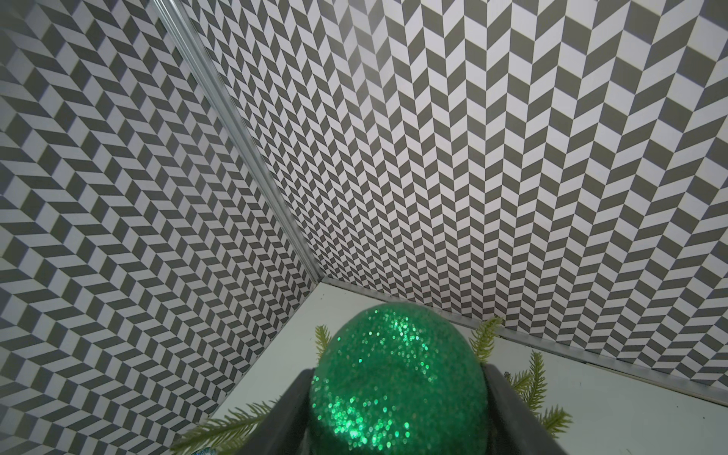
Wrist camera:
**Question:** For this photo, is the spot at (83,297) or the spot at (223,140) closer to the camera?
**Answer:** the spot at (83,297)

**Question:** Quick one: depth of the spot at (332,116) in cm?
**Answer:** 42.6 centimetres

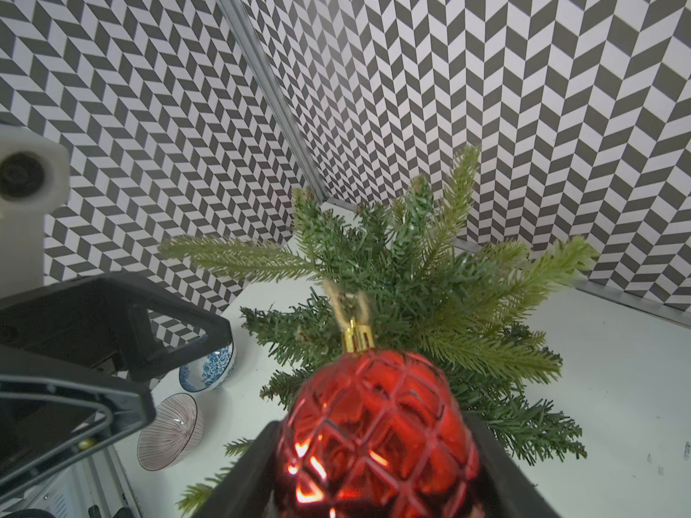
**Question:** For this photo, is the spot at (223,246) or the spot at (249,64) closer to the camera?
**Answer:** the spot at (223,246)

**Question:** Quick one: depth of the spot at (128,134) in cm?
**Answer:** 51.3 centimetres

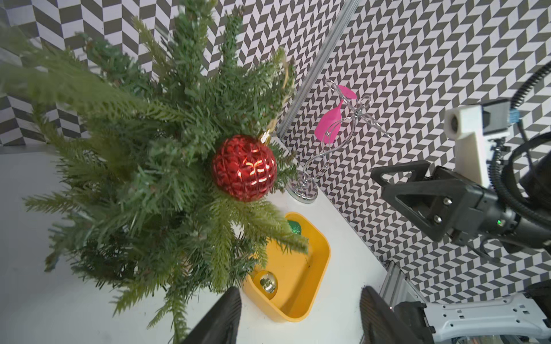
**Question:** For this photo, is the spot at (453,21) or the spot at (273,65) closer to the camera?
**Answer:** the spot at (273,65)

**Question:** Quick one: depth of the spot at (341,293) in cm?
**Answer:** 55.1 centimetres

